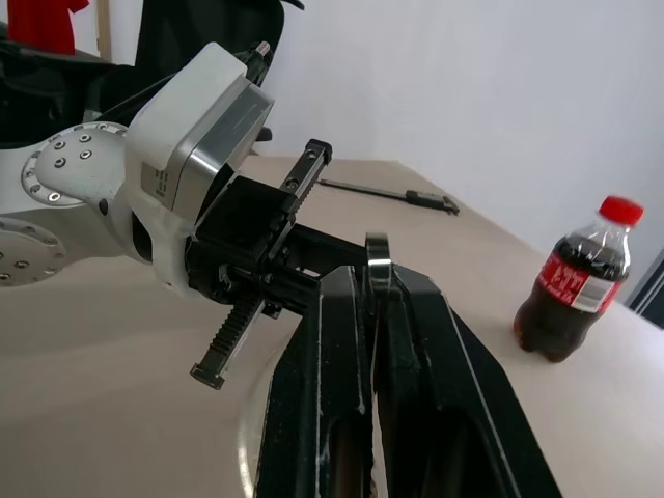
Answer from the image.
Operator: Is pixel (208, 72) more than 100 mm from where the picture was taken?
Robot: Yes.
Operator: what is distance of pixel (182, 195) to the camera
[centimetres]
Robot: Roughly 13.6 cm.
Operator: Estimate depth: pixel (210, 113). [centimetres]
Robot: Its depth is about 12.5 cm.
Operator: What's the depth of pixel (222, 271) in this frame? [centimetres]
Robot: Roughly 17.4 cm.
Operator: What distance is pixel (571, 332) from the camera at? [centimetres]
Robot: Its depth is about 34.6 cm.
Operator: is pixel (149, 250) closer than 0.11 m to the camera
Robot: No.
